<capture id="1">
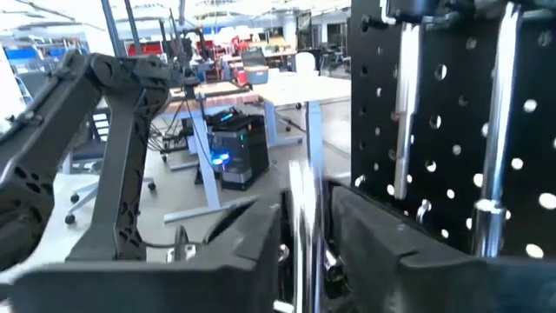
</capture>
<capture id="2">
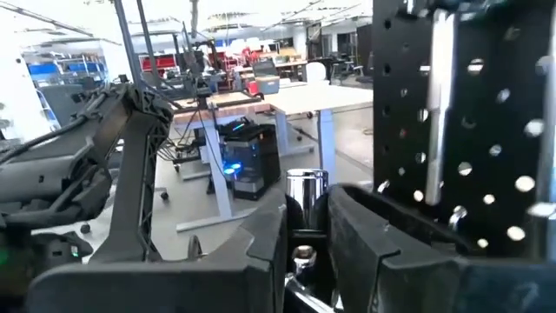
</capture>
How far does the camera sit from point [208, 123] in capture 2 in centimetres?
183.6 cm

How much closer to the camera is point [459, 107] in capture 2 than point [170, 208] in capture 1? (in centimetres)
200.9 cm

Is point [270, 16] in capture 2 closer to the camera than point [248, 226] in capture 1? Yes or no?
no

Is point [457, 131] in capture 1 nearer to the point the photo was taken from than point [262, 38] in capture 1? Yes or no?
yes

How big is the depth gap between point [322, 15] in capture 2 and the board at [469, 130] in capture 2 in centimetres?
425.3 cm

